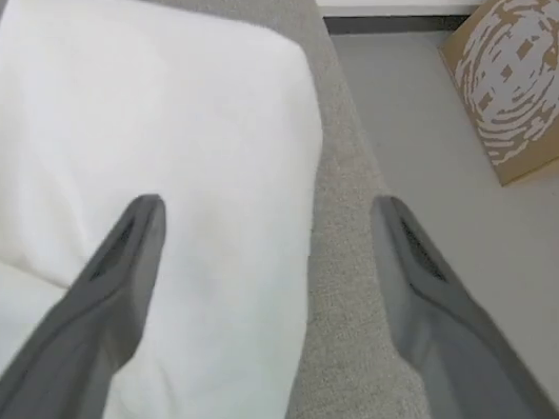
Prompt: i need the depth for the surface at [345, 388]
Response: 22.3 cm

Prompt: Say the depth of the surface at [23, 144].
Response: 14.1 cm

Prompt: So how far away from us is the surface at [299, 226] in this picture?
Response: 15.9 cm

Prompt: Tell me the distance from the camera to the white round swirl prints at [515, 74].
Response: 66.2 cm

